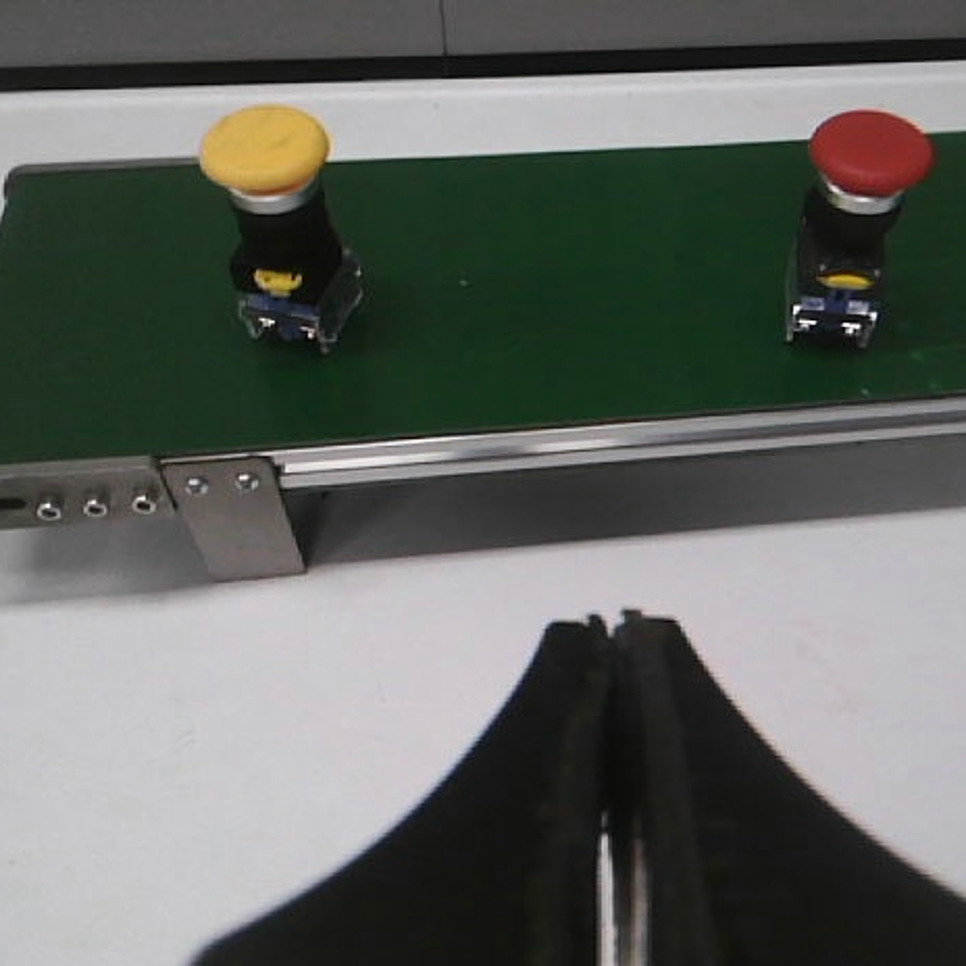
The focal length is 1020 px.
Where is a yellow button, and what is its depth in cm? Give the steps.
Pixel: (263, 150)
Edge pixels: (199, 156), (328, 143)
Apparent span = √((328 − 199)² + (156 − 143)²) = 130 px
Physical span ≈ 3.7 cm
Depth = focal length × physical span ÷ apparent span = 1020 × 3.7 ÷ 130 = 29.0 cm
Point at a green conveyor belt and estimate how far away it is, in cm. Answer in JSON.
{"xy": [554, 290], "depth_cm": 37.9}
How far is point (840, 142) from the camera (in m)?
0.322
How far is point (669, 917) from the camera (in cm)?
6.8
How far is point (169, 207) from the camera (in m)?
0.398
